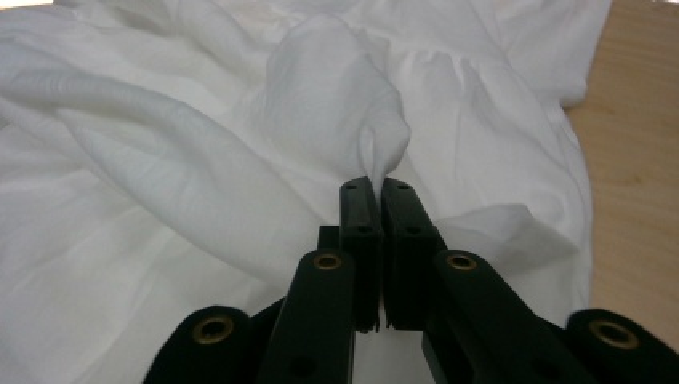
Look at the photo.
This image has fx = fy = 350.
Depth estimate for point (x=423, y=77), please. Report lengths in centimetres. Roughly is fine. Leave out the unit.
24
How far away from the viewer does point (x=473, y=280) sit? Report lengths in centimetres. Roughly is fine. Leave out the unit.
7
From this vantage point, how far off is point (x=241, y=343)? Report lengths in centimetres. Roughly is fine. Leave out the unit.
5
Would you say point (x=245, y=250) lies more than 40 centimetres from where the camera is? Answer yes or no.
No.
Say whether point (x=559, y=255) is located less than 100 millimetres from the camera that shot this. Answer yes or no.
No.
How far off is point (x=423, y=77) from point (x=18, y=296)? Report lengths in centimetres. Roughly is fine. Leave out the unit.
26
